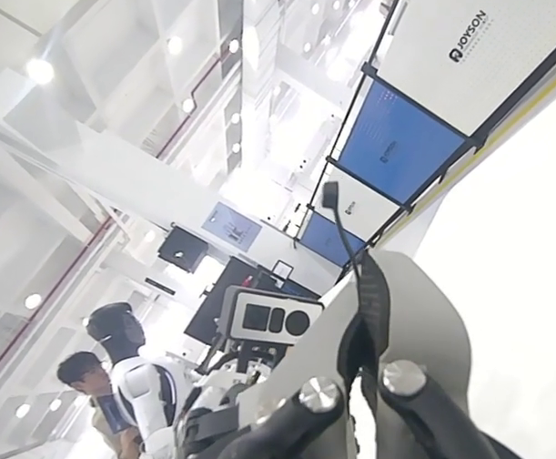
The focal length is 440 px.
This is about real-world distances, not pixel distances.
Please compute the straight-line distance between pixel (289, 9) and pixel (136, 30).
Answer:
approx. 2.61 meters
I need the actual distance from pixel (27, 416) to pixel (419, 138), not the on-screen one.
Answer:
approx. 9.05 meters
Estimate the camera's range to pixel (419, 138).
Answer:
approx. 3.38 meters
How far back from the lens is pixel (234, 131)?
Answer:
approx. 8.32 meters
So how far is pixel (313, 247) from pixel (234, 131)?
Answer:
approx. 3.48 meters
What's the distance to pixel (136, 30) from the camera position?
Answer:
approx. 7.36 meters
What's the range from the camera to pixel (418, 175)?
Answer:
approx. 3.70 meters
